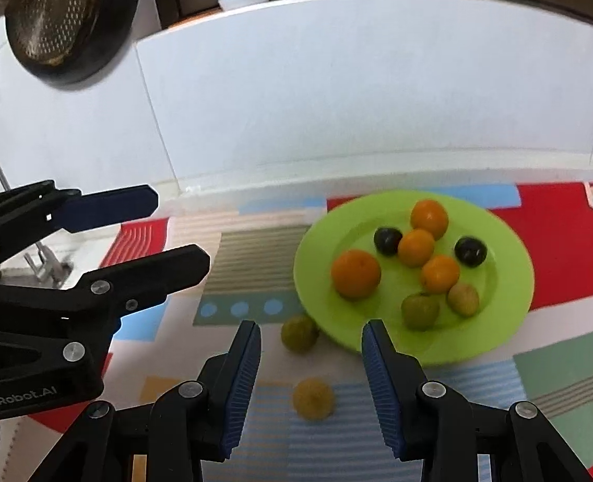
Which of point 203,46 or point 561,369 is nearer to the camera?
point 561,369

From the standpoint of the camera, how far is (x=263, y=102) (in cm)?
32.5

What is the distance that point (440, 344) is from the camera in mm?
203

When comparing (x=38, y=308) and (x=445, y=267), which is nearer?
(x=38, y=308)

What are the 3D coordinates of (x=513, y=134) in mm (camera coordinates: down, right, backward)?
(-132, 266, -314)

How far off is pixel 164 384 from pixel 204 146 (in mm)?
264

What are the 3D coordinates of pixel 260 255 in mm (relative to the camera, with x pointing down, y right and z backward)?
(15, -38, -337)

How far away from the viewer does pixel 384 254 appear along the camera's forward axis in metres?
0.294

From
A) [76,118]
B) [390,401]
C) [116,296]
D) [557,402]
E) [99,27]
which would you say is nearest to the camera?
[390,401]

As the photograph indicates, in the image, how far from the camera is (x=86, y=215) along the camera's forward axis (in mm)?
139

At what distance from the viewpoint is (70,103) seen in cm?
32.1

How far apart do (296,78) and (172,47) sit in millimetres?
143

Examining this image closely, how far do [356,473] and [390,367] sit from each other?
0.411ft

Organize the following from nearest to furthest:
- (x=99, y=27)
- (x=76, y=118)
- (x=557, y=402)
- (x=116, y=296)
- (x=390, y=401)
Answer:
1. (x=390, y=401)
2. (x=116, y=296)
3. (x=557, y=402)
4. (x=99, y=27)
5. (x=76, y=118)

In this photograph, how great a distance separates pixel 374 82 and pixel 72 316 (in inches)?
12.89

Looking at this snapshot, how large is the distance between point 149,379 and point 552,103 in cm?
52.8

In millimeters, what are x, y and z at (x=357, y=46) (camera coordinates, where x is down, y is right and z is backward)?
(-197, 59, -278)

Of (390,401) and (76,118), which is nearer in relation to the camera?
(390,401)

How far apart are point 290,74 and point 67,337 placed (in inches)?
12.13

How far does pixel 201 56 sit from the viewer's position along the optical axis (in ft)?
0.961

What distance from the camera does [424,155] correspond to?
346 mm

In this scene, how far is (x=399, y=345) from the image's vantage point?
210 mm

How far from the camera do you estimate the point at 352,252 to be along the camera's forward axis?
0.260 m
